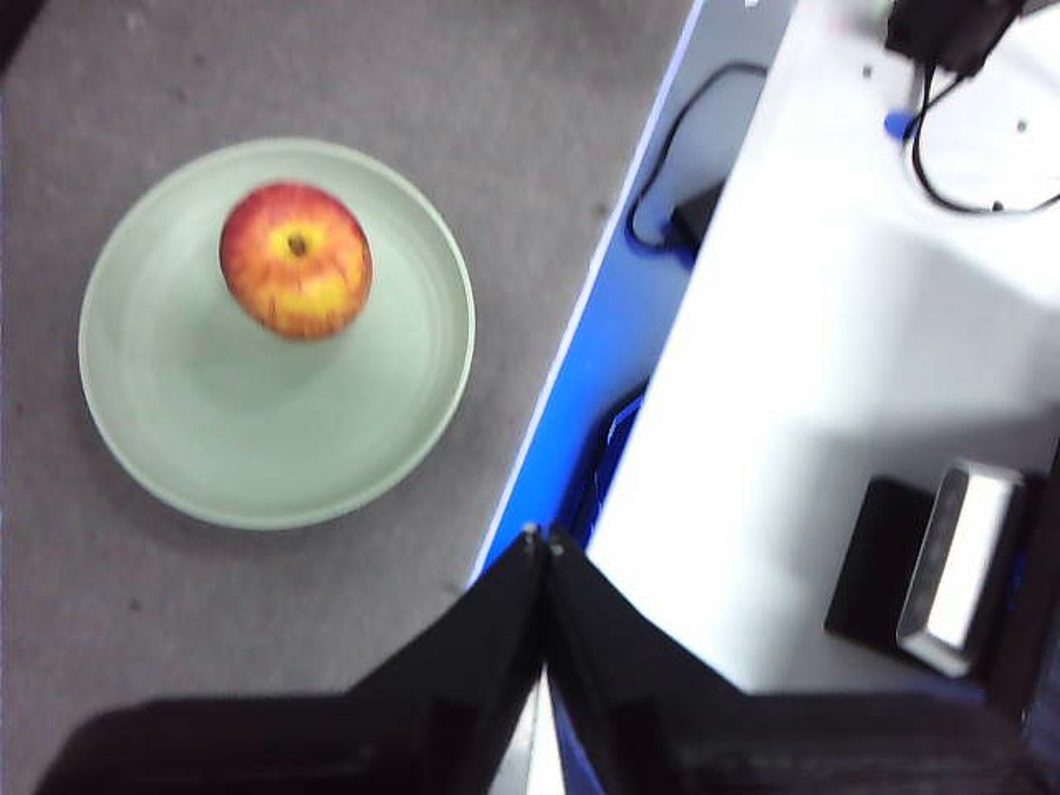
**Question:** After setting the jaws for the green plate at [252, 429] and then reaching for the apple, is the jaw gap too narrow or too wide?
(A) too narrow
(B) too wide
**Answer:** (B)

**Question:** To hide the apple, which half of the photo should you cover, the right or left?
(A) left
(B) right
**Answer:** (A)

**Question:** Sliding the camera sideways to centre the green plate at [252, 429], which way should it move, right or left?
(A) left
(B) right
**Answer:** (A)

**Question:** When resizing the outline of the apple to match the green plate at [252, 429], would a scale factor above 1 be an error?
(A) yes
(B) no
**Answer:** (B)

